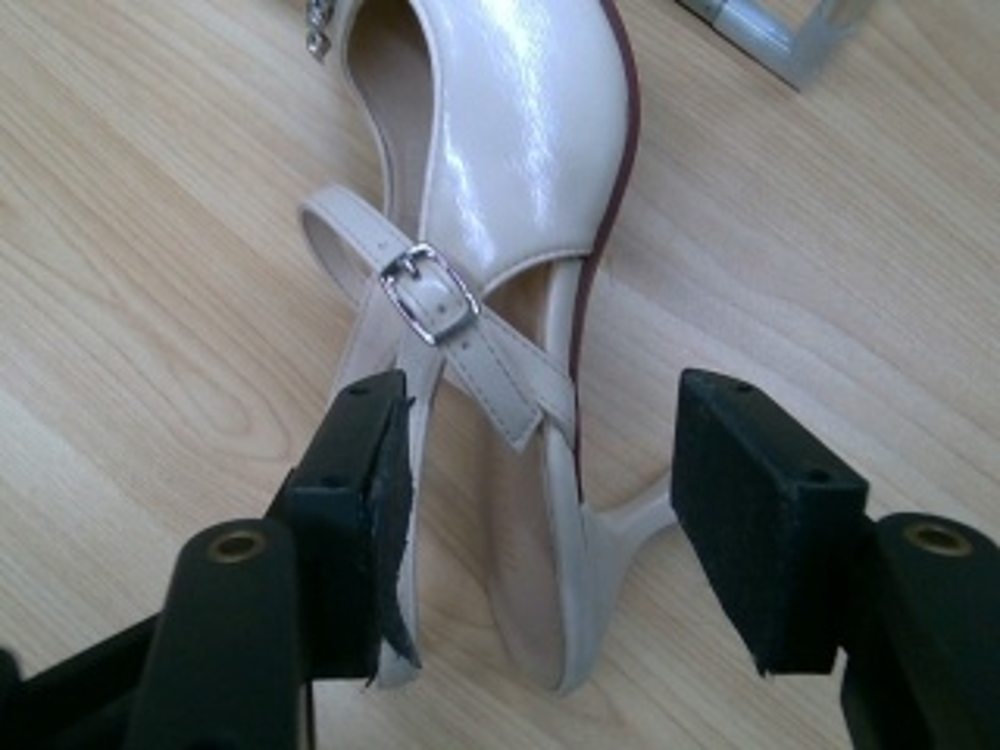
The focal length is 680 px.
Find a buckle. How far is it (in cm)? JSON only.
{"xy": [420, 257], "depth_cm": 12.5}
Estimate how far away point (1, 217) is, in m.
0.201
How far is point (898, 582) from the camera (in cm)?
6.1
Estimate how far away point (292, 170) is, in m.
0.206
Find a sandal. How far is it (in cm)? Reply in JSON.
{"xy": [495, 89], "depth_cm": 13.8}
